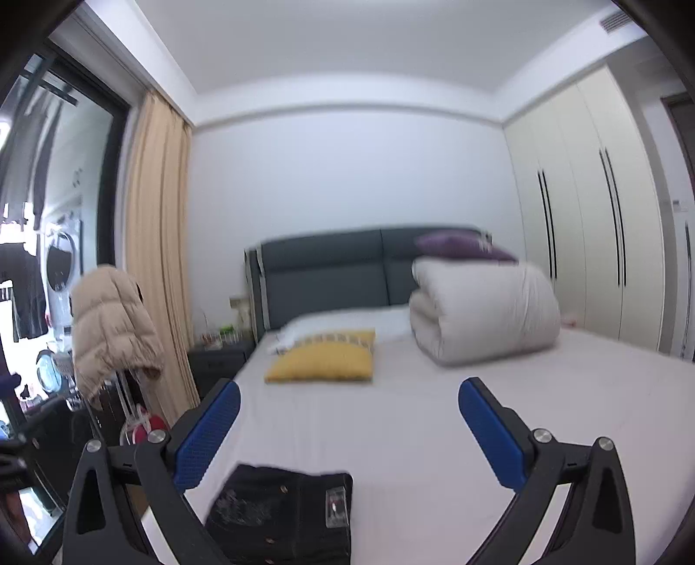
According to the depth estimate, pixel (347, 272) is 1.9 m from the camera.
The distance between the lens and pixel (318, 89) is 1.8 m.
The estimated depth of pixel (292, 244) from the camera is 1.9 m.
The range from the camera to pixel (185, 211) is 1.7 m.
